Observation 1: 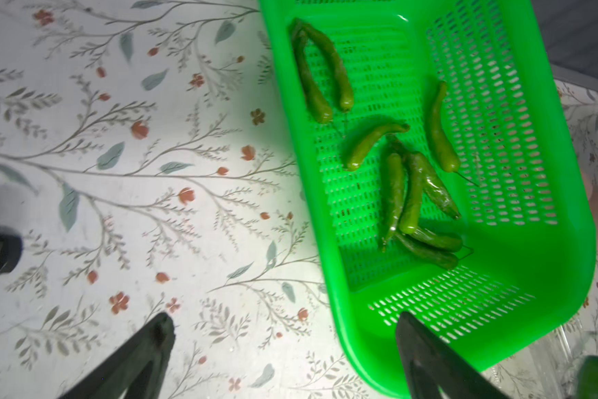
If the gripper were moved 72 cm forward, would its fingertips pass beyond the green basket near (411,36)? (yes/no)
Yes.
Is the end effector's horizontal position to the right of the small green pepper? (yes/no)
No.
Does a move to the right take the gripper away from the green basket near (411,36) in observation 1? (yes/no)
No.
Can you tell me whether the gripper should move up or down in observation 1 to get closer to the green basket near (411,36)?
Up.
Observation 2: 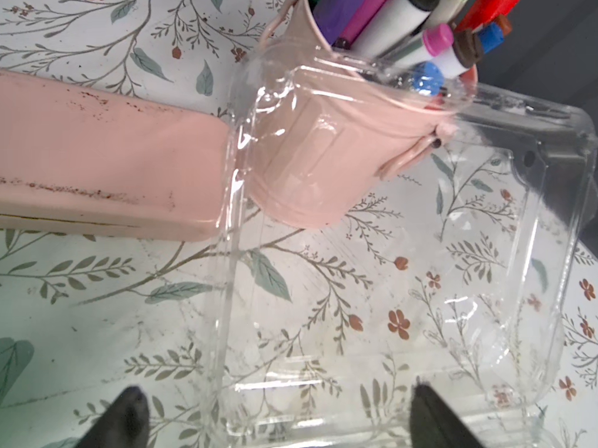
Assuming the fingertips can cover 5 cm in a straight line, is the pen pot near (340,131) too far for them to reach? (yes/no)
Yes.
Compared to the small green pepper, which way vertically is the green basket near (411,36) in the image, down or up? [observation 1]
Up.
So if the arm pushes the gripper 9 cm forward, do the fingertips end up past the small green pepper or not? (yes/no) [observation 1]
No.
